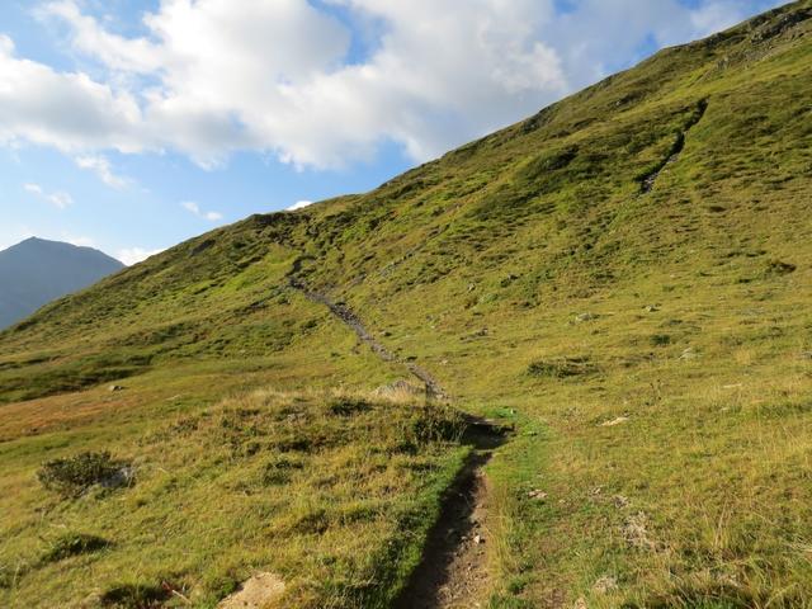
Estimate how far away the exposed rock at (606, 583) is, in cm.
719.9
